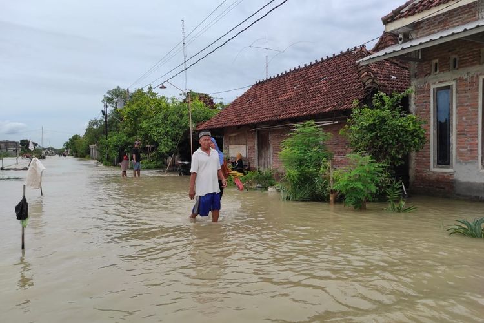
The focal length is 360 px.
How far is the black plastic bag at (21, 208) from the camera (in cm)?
502.7
